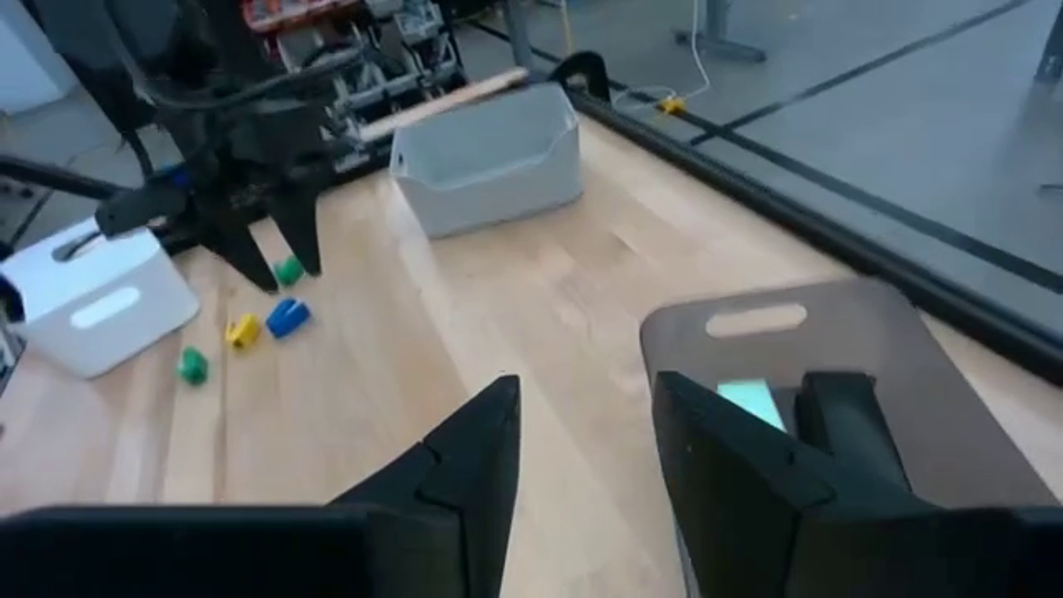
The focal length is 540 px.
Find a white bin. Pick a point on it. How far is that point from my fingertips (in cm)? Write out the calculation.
Where the fingertips would meet: at (586, 394), depth ~ 10.9 cm
White bin: at (485, 160), depth ~ 65.4 cm
Ahead = object depth - fingertip depth = 65.4 - 10.9 = 54.5 cm
Right of the fingertips ~ -6.9 cm
Down from the fingertips ~ -19.2 cm
Straight-line distance = sqrt(ahead**2 + right**2 + down**2) = sqrt(54.5**2 + (-6.9)**2 + (-19.2)**2) = 58.2 cm
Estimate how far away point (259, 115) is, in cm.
33.8
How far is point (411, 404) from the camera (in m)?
0.410
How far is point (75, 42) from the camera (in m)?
0.275
